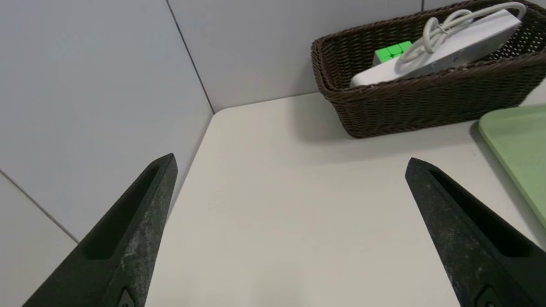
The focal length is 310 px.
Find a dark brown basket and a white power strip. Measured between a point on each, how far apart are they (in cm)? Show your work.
Dark brown basket: pixel (445, 97), depth ≈ 38.5 cm
White power strip: pixel (479, 40), depth ≈ 38.8 cm
Gap across the image ≈ 8.7 cm
Depth gap = 38.8 − 38.5 = 0.3 cm
Straight-line distance = √(gap across the image² + depth gap²) = √(8.7² + 0.3²) = 8.7 cm
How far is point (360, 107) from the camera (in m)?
0.399
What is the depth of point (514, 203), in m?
0.319
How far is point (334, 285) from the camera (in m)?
0.308
